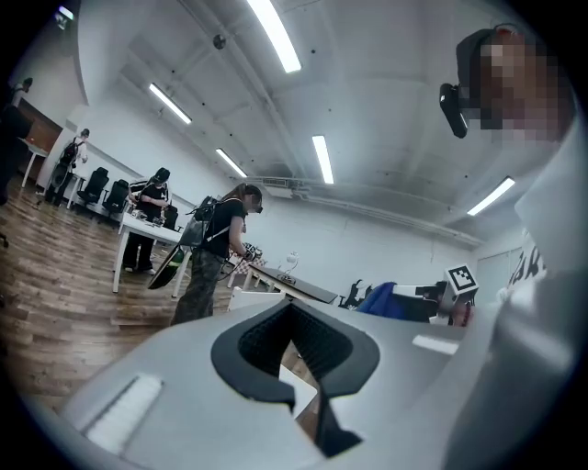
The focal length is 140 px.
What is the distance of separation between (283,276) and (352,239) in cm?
239.7

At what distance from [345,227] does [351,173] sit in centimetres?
148.7

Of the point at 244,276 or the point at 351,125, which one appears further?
the point at 244,276

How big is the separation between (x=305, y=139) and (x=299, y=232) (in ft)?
8.11

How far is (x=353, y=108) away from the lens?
183.0 centimetres

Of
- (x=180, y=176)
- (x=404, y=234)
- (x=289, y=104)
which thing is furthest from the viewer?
(x=180, y=176)

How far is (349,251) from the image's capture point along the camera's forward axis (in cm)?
341.0

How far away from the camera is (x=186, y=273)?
2262 millimetres

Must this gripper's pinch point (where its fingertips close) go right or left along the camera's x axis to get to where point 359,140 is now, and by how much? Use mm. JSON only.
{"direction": "right", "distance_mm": 1470}

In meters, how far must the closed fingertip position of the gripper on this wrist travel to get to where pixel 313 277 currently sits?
3.65

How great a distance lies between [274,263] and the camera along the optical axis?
4.03m

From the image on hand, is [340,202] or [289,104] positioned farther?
[340,202]

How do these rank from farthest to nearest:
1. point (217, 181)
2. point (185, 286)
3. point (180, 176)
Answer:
1. point (217, 181)
2. point (180, 176)
3. point (185, 286)

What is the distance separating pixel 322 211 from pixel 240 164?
3.16m

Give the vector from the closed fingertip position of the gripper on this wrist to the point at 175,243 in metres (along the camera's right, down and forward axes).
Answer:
(-1.316, 0.085, 1.214)

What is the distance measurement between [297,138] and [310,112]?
28.91 inches

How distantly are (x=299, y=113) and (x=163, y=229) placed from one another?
3043mm

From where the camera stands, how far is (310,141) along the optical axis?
9.319 ft

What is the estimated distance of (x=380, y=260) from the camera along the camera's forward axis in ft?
10.06

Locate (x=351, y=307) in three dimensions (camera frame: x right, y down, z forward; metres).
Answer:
(1.404, 1.710, 2.755)

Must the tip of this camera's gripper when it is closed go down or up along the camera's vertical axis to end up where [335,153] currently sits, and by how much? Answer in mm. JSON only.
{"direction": "up", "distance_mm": 1925}

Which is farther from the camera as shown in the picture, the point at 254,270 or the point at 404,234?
the point at 404,234

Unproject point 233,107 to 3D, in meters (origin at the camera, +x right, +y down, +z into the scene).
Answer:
(-1.191, -2.673, 2.268)

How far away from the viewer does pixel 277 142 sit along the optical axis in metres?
2.84

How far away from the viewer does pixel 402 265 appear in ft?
9.25

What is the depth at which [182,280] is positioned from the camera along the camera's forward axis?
190.9 centimetres

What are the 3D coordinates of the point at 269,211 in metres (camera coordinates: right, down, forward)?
(-0.676, -0.695, 4.707)
